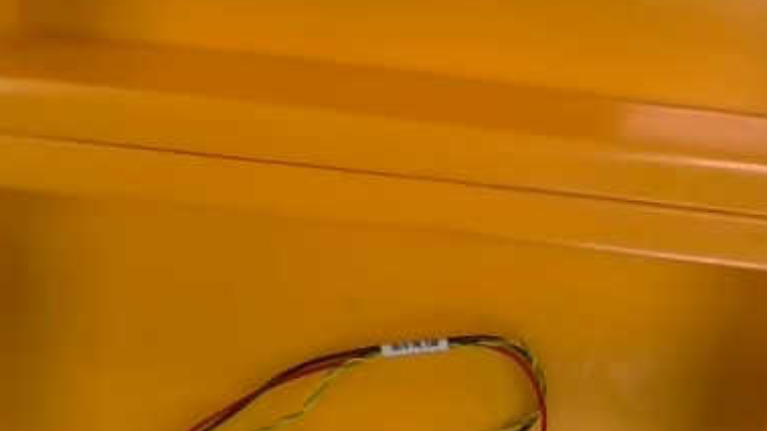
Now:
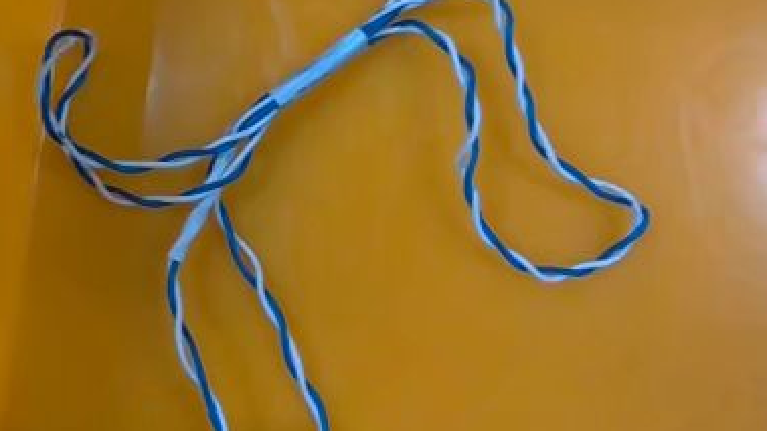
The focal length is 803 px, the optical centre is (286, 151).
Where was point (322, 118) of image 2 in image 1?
out of view
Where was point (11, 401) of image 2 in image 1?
out of view
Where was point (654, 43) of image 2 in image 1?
out of view
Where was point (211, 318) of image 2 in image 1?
out of view
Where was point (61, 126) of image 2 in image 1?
out of view
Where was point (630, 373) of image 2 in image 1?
out of view
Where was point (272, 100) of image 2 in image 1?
out of view
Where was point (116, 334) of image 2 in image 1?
out of view
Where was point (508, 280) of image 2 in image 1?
out of view
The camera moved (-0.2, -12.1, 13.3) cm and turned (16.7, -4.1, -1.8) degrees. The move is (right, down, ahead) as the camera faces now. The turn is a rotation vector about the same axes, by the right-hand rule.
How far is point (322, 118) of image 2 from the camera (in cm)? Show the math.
Same point in image 1: out of view, so can't triangulate
Depth ≈ 14.6 cm
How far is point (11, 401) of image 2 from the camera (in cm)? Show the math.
Same point in image 1: out of view, so can't triangulate
Depth ≈ 14.8 cm
